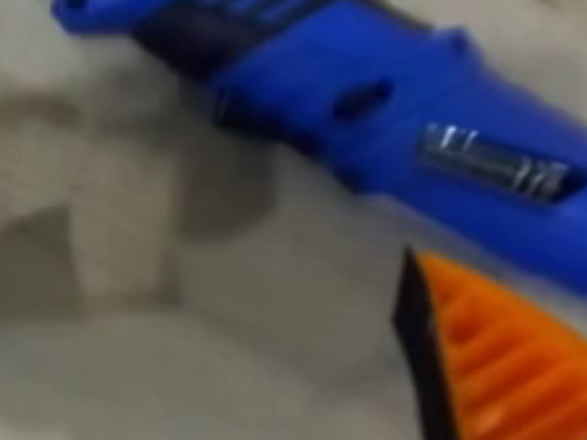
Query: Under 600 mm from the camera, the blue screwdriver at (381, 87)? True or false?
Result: True.
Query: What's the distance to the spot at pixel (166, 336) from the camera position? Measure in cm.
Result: 29.8 cm.
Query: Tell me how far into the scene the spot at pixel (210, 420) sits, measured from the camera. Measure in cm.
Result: 30.3 cm.
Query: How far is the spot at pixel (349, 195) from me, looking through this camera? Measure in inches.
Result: 11.9 in.
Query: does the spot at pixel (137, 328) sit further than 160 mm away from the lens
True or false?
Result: True.
